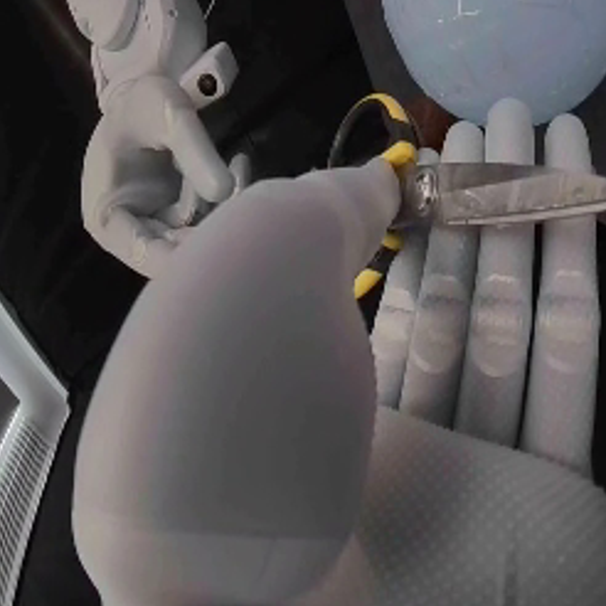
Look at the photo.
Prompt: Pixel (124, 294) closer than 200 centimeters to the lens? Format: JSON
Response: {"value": true}

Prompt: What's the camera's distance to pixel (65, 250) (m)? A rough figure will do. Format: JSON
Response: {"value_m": 1.19}

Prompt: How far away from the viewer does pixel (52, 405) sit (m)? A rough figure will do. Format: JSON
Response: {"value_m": 1.41}

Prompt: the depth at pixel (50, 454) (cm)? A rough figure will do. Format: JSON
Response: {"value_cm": 130}

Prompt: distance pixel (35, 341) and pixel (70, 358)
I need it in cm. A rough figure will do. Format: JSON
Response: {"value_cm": 20}

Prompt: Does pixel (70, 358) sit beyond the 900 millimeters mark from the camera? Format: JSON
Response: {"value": true}

